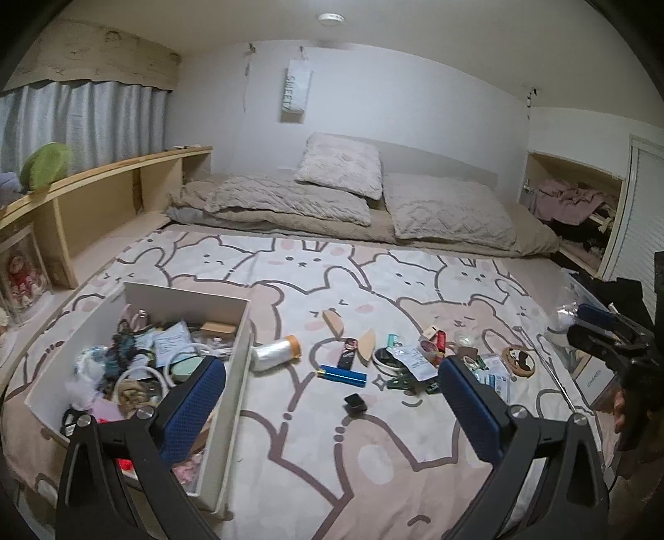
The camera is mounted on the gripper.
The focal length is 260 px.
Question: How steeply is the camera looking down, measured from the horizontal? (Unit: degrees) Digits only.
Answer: 27

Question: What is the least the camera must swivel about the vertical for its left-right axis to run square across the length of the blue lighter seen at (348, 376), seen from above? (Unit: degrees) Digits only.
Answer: 81

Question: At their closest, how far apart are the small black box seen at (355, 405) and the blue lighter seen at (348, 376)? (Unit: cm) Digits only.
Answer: 4.2

